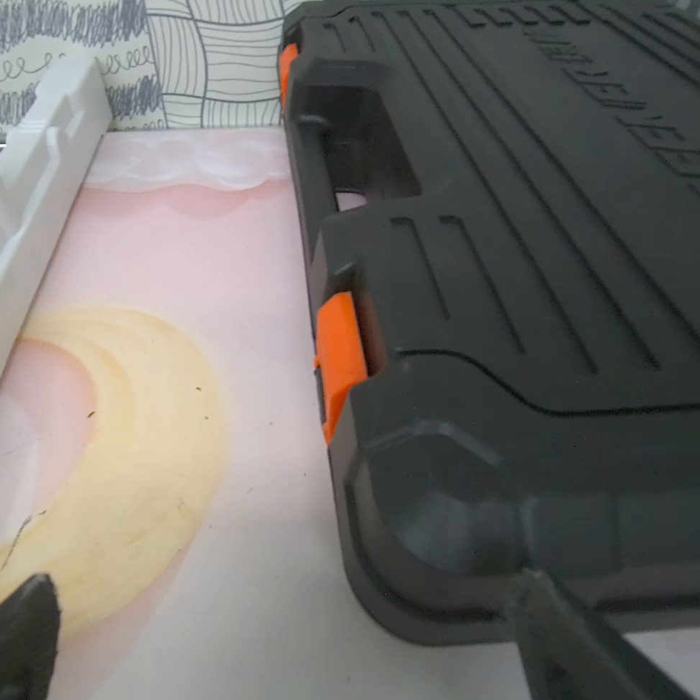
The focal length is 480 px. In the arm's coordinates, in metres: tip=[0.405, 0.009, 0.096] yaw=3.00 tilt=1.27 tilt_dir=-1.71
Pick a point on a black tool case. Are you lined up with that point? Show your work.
Black tool case: at (653, 260)
Where the gripper would land if lowered vertically: (285, 695)
Gap right in the image ≈ 0.123 m
Gap up in the image ≈ 0.096 m
Image right, in the arm's axes = (cos(yaw), sin(yaw)) = (cos(3.00), sin(3.00)) = (-0.990, 0.141)
Image up, in the arm's axes = (-sin(yaw), cos(yaw)) = (-0.141, -0.990)
Move = gap right × image right + gap up × image up = 0.123 × (-0.990, 0.141) + 0.096 × (-0.141, -0.990) = (-0.135, -0.078) m
New position = tip + move = (0.405, 0.009) + (-0.135, -0.078) = (0.270, -0.069) m
Distance to move = √((-0.135)² + (-0.078)²) = 0.156 m
Lined up (within 0.02 m)? 0.156 ≥ 0.02, so no
